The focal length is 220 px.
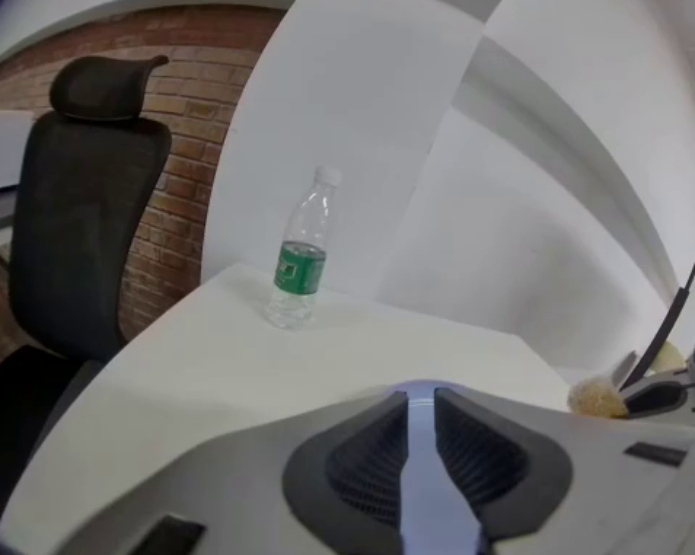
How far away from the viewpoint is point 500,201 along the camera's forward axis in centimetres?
59.5

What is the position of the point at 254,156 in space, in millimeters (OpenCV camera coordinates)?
(-197, -241, 418)

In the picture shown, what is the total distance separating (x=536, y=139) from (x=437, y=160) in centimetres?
40.8

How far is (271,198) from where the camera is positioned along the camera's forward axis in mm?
445

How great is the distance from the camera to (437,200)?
0.611m

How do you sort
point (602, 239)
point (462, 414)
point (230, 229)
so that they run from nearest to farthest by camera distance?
point (462, 414), point (230, 229), point (602, 239)

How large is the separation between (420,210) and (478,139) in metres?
0.305

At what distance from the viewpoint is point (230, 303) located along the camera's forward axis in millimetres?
354

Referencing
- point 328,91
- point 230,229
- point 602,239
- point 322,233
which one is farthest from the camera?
point 602,239

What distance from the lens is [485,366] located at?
36.2 cm

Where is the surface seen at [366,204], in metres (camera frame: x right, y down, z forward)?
(0.035, -0.150, 0.439)

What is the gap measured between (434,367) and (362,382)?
143mm

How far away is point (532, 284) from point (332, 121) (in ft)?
2.984

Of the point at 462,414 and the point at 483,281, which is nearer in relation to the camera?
the point at 462,414

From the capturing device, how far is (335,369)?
0.286m

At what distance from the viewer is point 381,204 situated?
437 mm

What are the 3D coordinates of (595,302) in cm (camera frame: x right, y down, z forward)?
(133.2, 13.0, 70.9)

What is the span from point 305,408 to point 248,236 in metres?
0.379

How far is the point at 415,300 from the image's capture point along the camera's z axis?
2.375ft

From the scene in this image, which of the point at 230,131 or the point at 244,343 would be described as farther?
the point at 230,131

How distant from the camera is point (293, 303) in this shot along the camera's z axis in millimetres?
317

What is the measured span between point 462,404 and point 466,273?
0.715 m

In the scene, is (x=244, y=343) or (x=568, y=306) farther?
(x=568, y=306)
